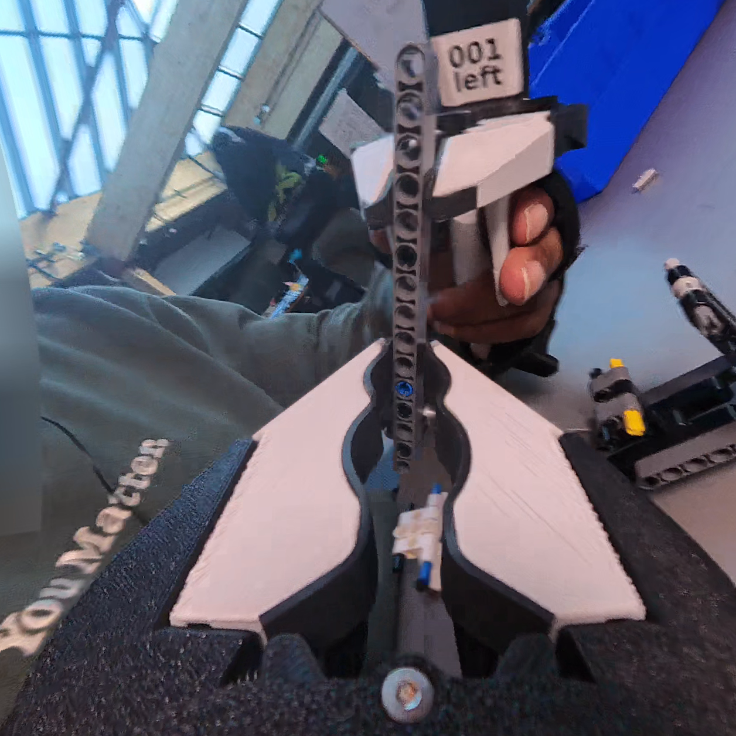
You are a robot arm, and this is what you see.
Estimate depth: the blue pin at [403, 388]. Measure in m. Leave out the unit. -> 0.131
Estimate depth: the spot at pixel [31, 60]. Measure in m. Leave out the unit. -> 5.496
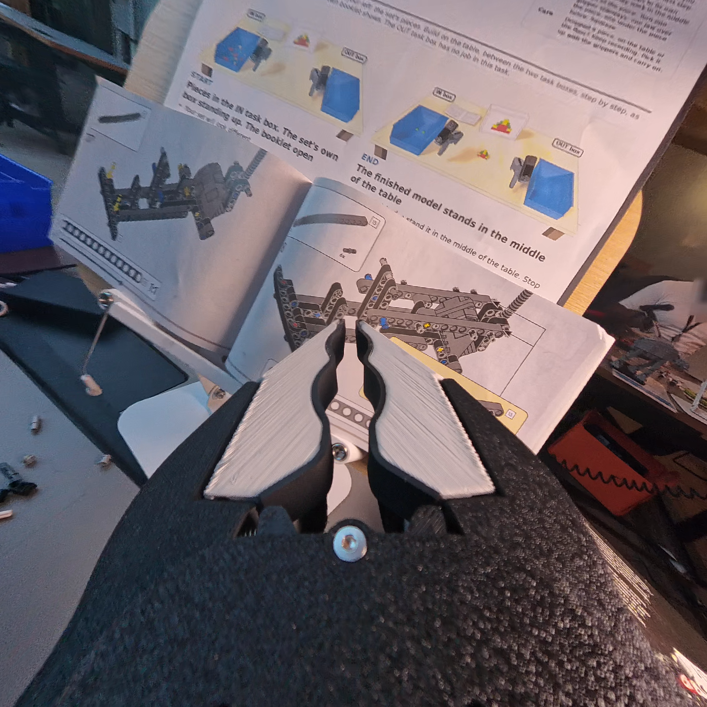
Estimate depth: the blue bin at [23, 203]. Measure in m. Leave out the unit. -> 0.419
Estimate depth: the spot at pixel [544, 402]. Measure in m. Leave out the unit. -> 0.163
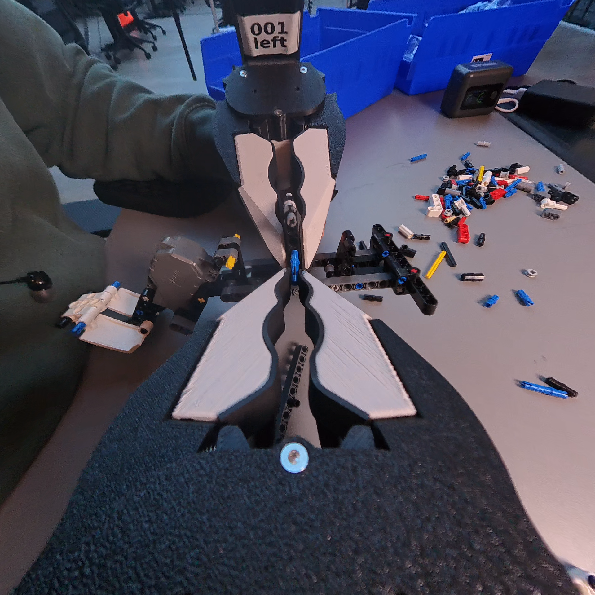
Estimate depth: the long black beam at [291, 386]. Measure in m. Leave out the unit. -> 0.178
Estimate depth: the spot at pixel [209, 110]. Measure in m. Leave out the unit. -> 0.257
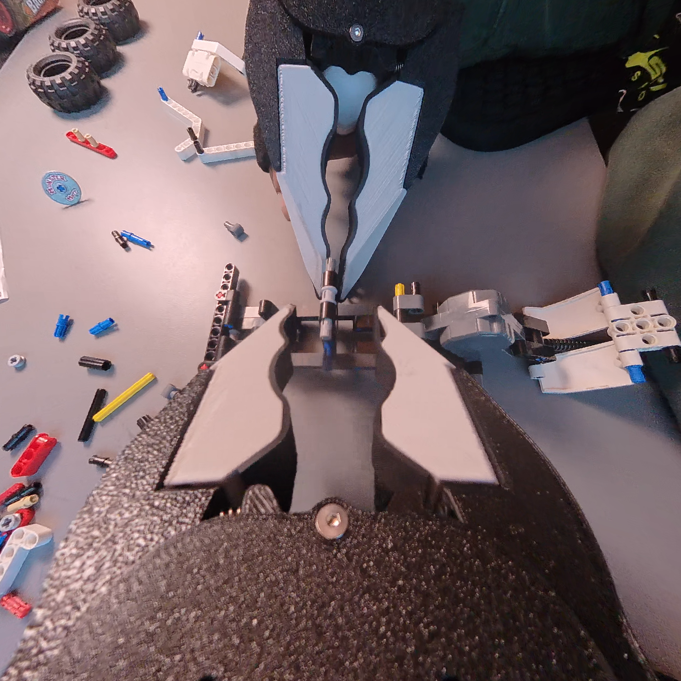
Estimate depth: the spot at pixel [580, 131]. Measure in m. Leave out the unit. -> 0.248
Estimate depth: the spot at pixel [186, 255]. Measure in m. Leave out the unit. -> 0.215
